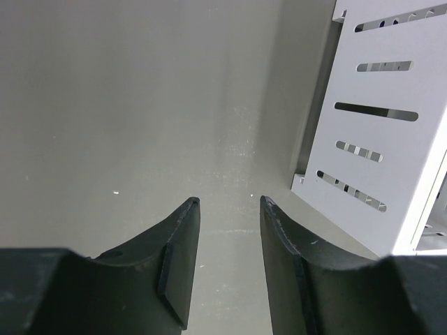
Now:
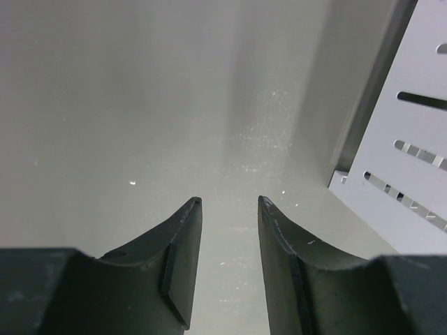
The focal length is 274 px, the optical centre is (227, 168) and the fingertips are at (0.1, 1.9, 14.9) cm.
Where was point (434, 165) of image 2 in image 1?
[368, 158]
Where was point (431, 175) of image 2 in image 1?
[367, 166]
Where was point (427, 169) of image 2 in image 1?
[363, 162]
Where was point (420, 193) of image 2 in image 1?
[360, 182]
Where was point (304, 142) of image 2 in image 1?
[265, 149]
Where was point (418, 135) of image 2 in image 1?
[354, 136]
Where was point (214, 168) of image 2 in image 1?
[189, 176]
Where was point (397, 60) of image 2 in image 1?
[331, 77]
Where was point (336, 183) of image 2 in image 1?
[297, 185]
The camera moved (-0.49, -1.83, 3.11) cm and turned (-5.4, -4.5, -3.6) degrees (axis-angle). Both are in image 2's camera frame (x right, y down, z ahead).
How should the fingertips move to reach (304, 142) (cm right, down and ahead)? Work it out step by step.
Match in image 1: (265, 149)
Lens distortion: small
Without the rotation = (265, 149) rotated by (5.4, 4.5, 3.6) degrees = (290, 126)
Shift in y = 126 - 142 = -16 px
Pixels from centre = 126 - 168 = -42 px
Depth = (focal length * move down - pixels from centre * move ahead) / shift = (274 * (-1.83) - (-42) * 3.11) / (-16) = (-501.42 - (-130.62)) / (-16) = -370.8 / (-16) = 23.2 cm
Right of the camera = (x - centre x) * depth / focal length = (304 - 227) * 23.2 / 274 = 6.5 cm
Down from the camera = (y - centre y) * depth / focal length = (142 - 168) * 23.2 / 274 = -2.2 cm
Offset = (right, down, depth) - fingertips = (6.5, -2.2, 23.2) - (0.1, 1.9, 14.9) = (6.4, -4.1, 8.3) cm
Would closing now pinch that exact spot? no
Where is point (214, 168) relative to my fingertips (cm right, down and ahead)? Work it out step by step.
Match in image 1: (189, 176)
Lens distortion: small
Without the rotation = (189, 176) rotated by (5.4, 4.5, 3.6) degrees = (211, 148)
Shift in y = 148 - 168 = -20 px
Pixels from centre = 148 - 168 = -20 px
Depth = (focal length * move down - pixels from centre * move ahead) / shift = (274 * (-1.83) - (-20) * 3.11) / (-20) = (-501.42 - (-62.2)) / (-20) = -439.22 / (-20) = 22.0 cm
Right of the camera = (x - centre x) * depth / focal length = (214 - 227) * 22.0 / 274 = -1.0 cm
Down from the camera = (y - centre y) * depth / focal length = (168 - 168) * 22.0 / 274 = 0.0 cm
Offset = (right, down, depth) - fingertips = (-1.0, 0.0, 22.0) - (0.1, 1.9, 14.9) = (-1.1, -1.9, 7.1) cm
Would closing now pinch that exact spot? no
